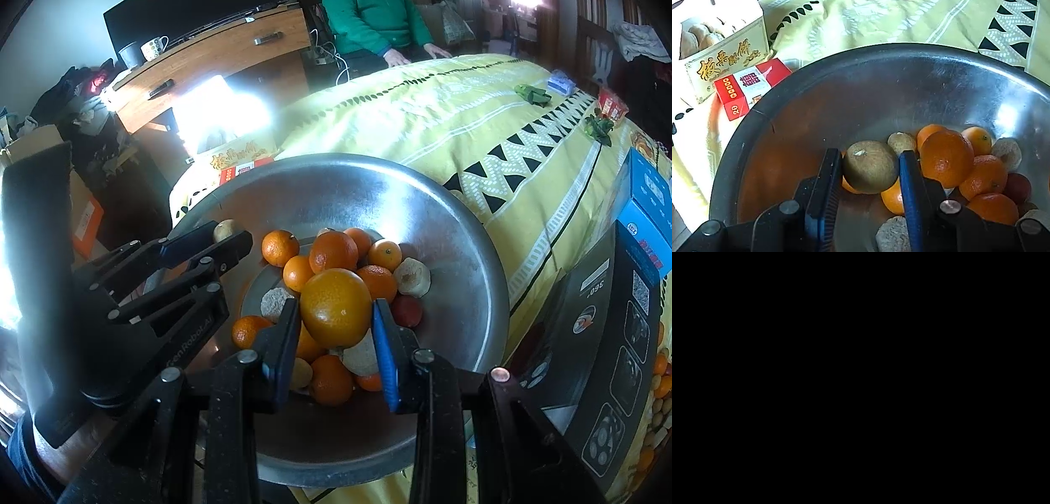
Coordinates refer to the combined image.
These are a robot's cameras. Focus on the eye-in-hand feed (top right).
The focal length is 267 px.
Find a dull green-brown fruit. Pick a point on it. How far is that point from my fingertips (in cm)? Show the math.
Where the fingertips would meet: at (873, 160), depth ≈ 13.1 cm
Dull green-brown fruit: at (870, 166), depth ≈ 10.9 cm
Ahead = object depth - fingertip depth = 10.9 - 13.1 = -2.2 cm
Right of the fingertips ≈ -0.1 cm
Down from the fingertips ≈ -0.3 cm
Straight-line distance = √(ahead² + right² + down²) = √((-2.2)² + (-0.1)² + (-0.3)²) = 2.2 cm
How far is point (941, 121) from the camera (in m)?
0.25
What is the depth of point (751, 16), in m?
0.32
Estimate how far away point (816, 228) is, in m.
0.07
